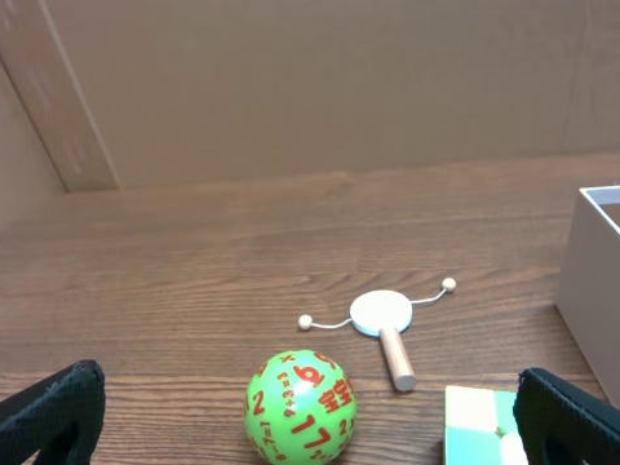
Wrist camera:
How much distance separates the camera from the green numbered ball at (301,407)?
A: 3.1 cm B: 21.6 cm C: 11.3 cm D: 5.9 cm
B
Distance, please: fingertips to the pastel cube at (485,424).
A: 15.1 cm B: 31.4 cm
A
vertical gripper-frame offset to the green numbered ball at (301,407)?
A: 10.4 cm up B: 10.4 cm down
B
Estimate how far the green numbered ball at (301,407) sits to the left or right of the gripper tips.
0.6 cm to the left.
